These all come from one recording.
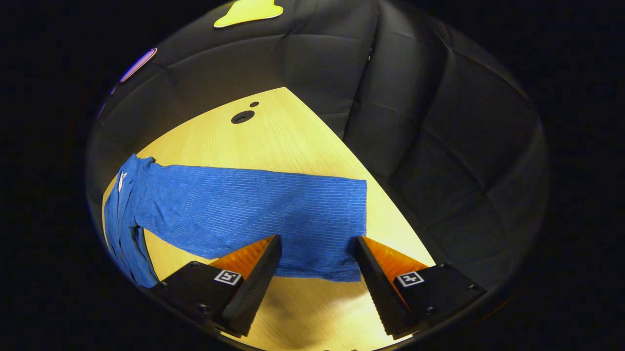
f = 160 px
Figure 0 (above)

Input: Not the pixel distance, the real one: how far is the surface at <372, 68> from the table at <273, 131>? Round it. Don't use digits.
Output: Forty-three centimetres
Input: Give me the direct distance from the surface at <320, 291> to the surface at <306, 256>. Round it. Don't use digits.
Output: Four centimetres
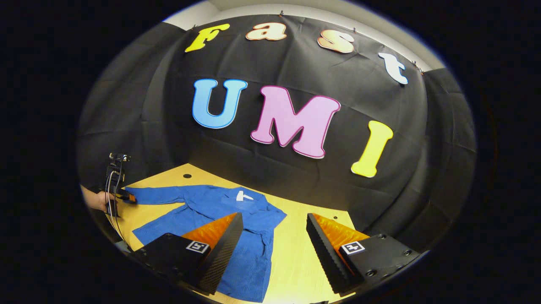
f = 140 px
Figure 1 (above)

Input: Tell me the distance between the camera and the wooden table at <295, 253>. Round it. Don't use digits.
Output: Thirty-four centimetres
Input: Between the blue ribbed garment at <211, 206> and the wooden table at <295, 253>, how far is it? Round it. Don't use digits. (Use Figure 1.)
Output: Thirty-nine centimetres
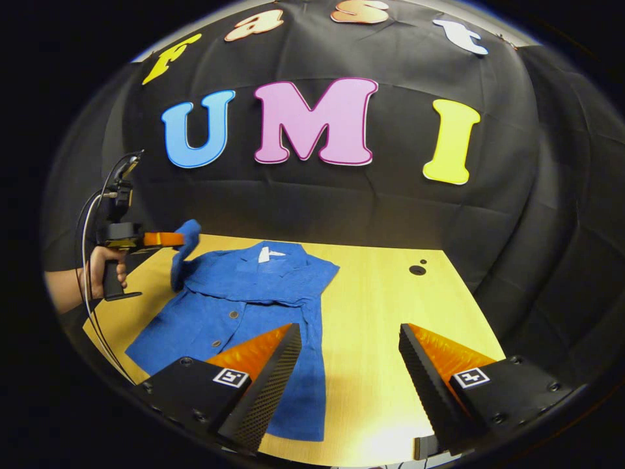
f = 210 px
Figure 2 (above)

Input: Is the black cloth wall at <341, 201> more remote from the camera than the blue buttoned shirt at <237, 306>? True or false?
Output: True
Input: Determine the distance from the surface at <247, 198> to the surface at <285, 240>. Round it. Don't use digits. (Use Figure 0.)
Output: Seven centimetres
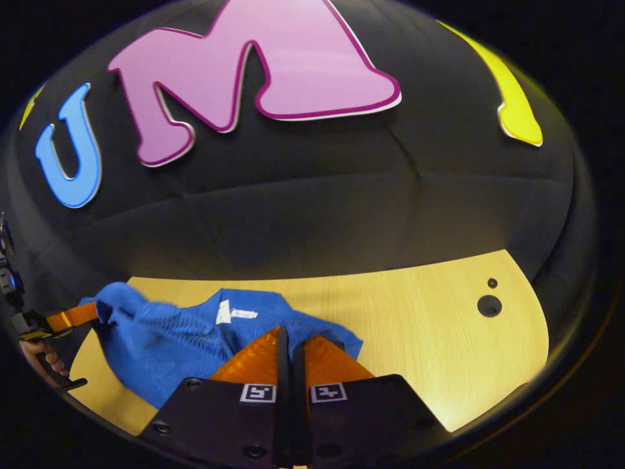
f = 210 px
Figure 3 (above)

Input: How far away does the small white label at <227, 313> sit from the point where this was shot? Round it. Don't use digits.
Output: Thirty-three centimetres
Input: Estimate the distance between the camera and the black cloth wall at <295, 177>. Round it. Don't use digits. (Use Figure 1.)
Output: Sixty-six centimetres
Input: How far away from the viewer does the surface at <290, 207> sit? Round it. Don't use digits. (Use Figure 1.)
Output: Sixty-five centimetres
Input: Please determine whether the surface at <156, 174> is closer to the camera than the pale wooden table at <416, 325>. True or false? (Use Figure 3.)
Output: True
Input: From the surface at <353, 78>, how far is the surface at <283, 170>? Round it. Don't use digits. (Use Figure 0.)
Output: Forty-eight centimetres
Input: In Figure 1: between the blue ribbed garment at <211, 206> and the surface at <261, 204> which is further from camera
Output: The surface at <261, 204>
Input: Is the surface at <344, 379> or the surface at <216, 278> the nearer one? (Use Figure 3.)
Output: The surface at <344, 379>
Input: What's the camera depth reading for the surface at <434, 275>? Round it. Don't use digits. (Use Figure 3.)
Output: Thirty-five centimetres
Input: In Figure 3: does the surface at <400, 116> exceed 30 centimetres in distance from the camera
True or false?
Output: False
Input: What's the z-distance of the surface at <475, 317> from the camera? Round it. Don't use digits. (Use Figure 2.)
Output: Thirty-five centimetres
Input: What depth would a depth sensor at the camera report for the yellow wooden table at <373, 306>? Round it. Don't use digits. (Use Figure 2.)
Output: Forty-four centimetres
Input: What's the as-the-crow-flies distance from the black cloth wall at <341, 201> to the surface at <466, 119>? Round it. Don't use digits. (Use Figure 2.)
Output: Fifty-one centimetres
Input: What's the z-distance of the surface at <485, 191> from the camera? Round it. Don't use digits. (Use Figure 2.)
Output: Fifty centimetres
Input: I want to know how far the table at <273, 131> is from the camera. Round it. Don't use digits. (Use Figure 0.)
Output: Twenty-four centimetres
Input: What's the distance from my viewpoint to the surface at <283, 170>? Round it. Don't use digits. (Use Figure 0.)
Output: Nineteen centimetres
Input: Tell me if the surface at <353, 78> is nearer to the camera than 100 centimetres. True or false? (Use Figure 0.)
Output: True
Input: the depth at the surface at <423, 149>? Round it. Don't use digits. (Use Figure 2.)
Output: Forty-eight centimetres
